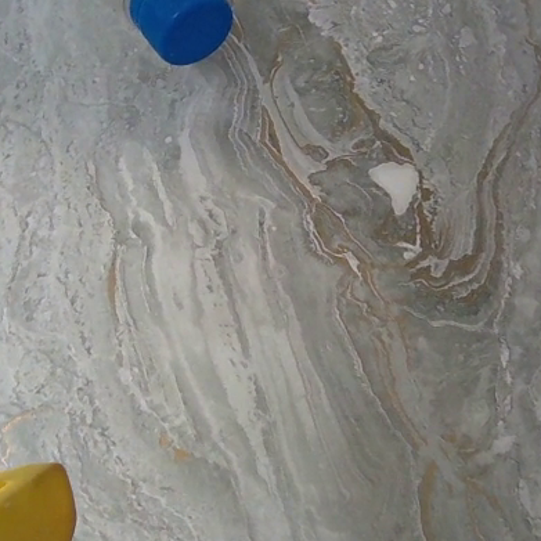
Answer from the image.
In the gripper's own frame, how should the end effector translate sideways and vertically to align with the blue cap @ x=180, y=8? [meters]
Left by 0.044 m, up by 0.078 m.

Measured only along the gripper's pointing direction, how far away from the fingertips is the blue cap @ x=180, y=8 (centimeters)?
12.1 cm.

